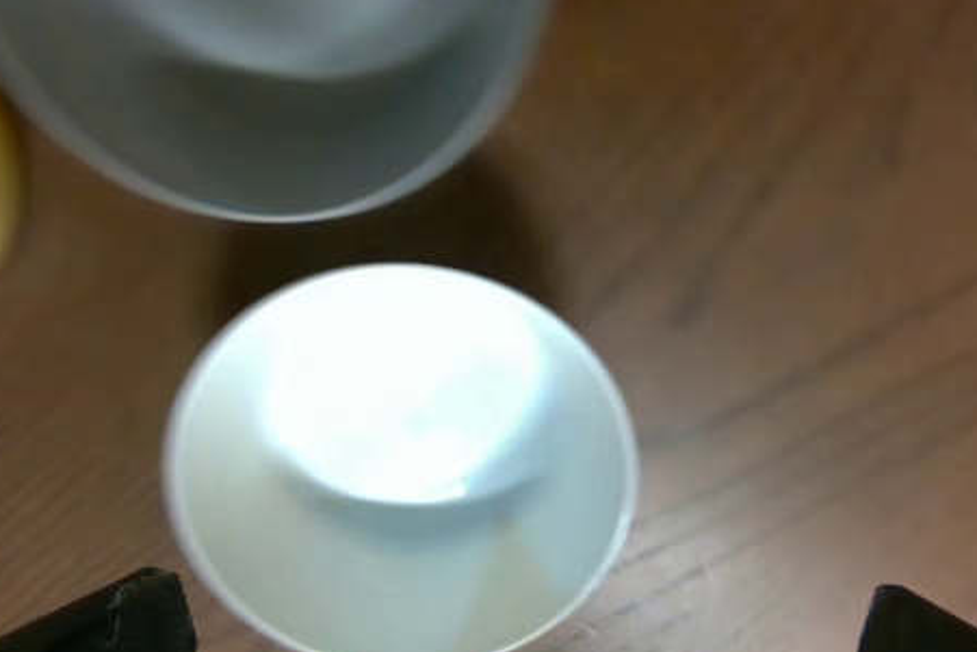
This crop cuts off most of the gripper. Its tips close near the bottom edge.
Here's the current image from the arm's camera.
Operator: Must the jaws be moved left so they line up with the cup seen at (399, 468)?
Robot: Yes.
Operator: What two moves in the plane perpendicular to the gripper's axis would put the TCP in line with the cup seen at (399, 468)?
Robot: 4 cm to the left and 5 cm down.
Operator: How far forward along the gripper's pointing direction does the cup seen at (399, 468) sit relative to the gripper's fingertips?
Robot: Approximately 12 cm.
